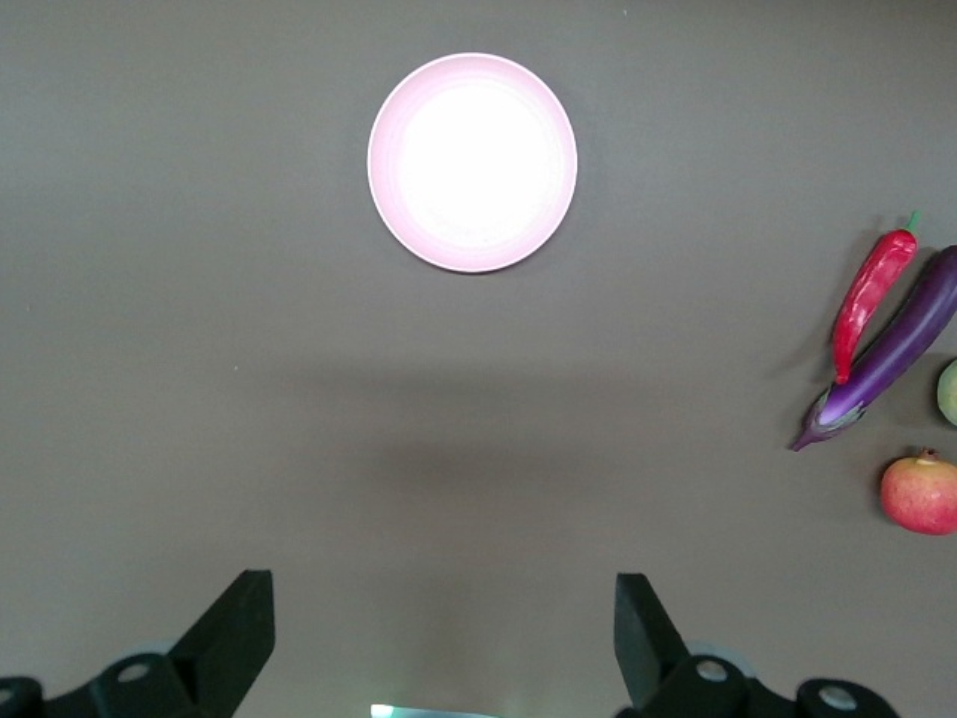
How far away does the pink plate at (473, 160) sit from the point where this was shot, in cm? Just the number. -> 55.4
Hey, how wide's the pink plate at (473, 160), in cm? Just the number. -> 19.7
